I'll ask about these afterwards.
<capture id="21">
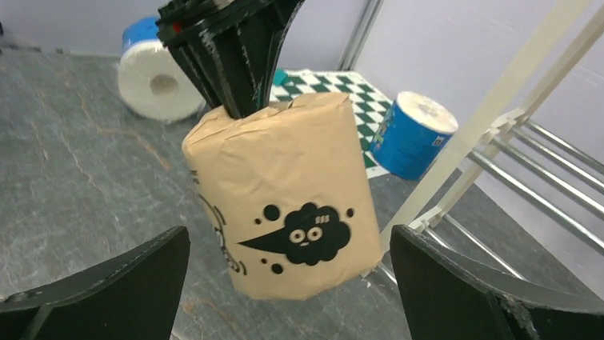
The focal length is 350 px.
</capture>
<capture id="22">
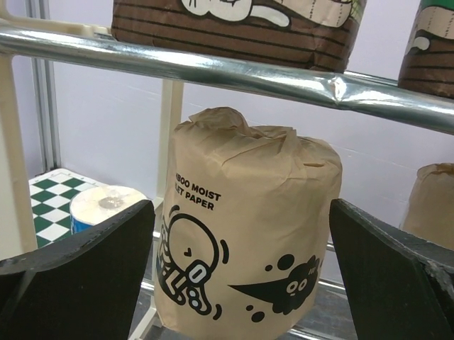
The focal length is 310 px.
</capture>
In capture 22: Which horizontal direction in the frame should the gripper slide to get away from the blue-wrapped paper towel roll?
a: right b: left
a
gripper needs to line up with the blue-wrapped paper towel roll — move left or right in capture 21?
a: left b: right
b
